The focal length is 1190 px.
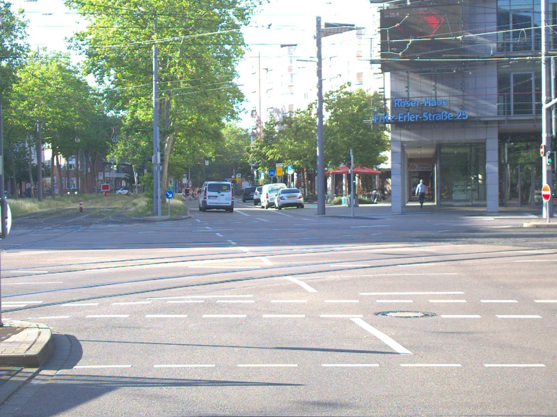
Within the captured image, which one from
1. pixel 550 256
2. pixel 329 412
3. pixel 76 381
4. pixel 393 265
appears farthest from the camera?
pixel 550 256

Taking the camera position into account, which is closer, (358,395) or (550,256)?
(358,395)

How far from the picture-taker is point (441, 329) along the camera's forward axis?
43.0ft

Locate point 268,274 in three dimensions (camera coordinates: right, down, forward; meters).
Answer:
(-0.17, 1.18, 21.25)

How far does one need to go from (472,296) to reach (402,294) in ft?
3.22

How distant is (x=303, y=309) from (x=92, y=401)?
6698 millimetres

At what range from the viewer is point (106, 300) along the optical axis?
16863mm

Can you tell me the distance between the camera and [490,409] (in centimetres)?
834

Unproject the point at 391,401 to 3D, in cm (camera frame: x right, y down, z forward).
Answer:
(82, 139, 864)

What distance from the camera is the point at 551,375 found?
10.0 metres

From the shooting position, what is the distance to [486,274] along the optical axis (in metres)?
20.6

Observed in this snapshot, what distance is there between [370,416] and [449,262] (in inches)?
636

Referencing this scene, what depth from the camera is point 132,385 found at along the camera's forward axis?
954 cm

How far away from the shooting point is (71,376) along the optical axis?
9.84m

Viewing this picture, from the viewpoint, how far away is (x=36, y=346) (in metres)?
10.6

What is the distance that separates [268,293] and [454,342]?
5739 mm

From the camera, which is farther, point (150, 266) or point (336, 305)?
point (150, 266)

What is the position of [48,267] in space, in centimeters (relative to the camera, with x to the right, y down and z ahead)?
(-458, 117, 2373)

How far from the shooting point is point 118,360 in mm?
10781

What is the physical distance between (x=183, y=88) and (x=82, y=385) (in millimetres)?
58442

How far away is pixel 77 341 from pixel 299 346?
7.55 feet

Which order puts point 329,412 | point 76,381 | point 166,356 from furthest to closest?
point 166,356
point 76,381
point 329,412

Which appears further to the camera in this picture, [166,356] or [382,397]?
[166,356]
